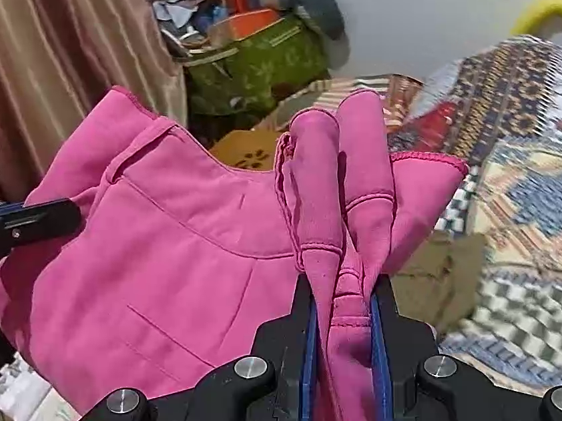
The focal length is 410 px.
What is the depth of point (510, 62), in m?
0.661
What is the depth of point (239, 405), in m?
0.065
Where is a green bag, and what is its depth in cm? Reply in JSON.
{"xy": [247, 75], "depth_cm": 151.2}
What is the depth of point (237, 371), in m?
0.074
